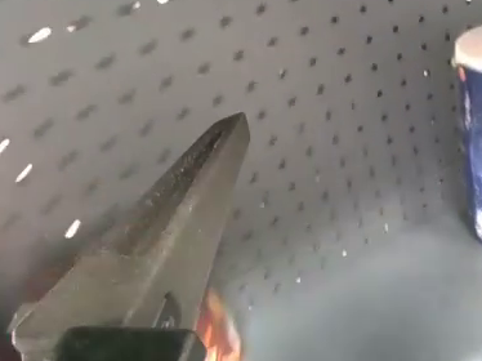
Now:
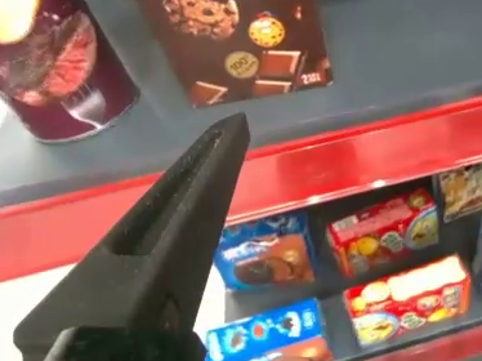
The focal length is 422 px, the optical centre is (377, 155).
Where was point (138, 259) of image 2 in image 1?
on the gripper
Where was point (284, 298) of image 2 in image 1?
out of view
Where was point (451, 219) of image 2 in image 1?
out of view
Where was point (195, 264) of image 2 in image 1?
on the gripper
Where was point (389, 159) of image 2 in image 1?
out of view
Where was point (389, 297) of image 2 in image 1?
out of view
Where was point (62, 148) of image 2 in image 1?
out of view
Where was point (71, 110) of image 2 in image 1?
out of view
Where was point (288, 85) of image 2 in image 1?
out of view
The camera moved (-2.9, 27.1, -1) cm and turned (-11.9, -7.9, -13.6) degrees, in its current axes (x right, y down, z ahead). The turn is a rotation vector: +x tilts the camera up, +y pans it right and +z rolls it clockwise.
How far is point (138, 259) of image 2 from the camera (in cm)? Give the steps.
In image 1: it moves with the camera, so can't triangulate
Estimated depth: about 7.6 cm
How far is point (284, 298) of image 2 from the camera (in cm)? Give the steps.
In image 1: out of view, so can't triangulate
Estimated depth: about 57.3 cm
